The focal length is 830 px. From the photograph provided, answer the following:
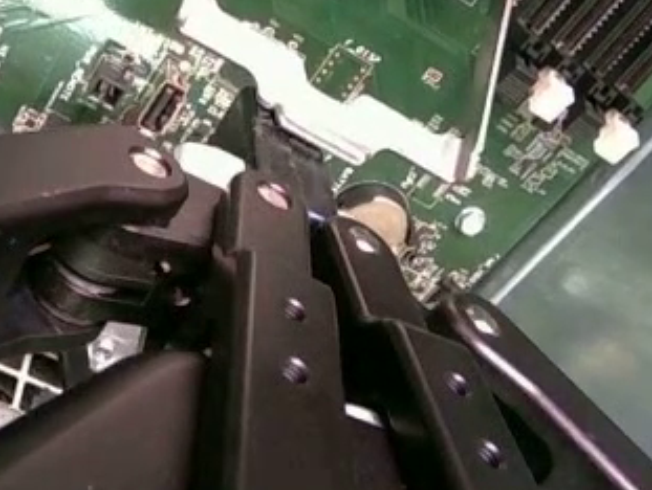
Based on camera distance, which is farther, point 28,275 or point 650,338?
point 650,338

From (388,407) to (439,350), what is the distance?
0.034 feet

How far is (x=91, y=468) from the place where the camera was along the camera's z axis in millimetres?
71

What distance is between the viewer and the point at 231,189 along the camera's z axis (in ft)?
0.412

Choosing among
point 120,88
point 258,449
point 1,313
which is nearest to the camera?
point 258,449

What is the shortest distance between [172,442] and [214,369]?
0.035 ft

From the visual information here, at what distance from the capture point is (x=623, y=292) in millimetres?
202

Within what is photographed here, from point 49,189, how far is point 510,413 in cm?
6.8

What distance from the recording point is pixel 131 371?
85 mm

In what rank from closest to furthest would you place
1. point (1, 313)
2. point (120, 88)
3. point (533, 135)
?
point (1, 313), point (120, 88), point (533, 135)

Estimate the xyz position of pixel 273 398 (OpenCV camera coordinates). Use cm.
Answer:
(-0.5, 1.5, 8.1)

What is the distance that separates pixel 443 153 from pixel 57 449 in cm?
15.9

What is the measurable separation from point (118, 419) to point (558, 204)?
173 millimetres

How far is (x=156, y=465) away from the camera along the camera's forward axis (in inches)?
2.95

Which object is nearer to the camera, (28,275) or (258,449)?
(258,449)

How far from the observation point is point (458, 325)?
12.7 cm

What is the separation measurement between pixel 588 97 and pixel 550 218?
44 millimetres

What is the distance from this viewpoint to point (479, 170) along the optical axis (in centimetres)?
21.9

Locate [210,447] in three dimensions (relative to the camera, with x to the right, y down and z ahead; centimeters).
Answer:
(-1.1, 1.8, 7.6)

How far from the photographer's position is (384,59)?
0.647 feet

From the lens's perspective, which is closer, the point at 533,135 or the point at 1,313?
the point at 1,313

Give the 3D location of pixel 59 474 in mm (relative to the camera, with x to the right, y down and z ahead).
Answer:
(-22, 19, 68)

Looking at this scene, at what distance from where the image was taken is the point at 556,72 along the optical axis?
0.626 ft
